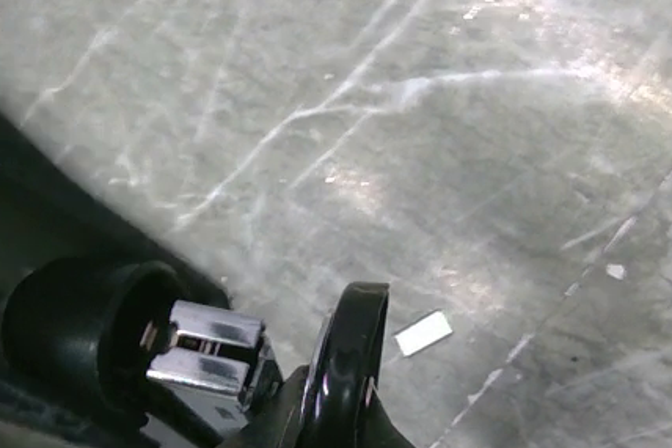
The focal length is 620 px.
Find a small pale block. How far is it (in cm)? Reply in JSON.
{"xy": [432, 327], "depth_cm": 29.1}
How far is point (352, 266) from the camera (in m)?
0.31
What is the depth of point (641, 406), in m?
0.25
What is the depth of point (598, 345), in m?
0.25
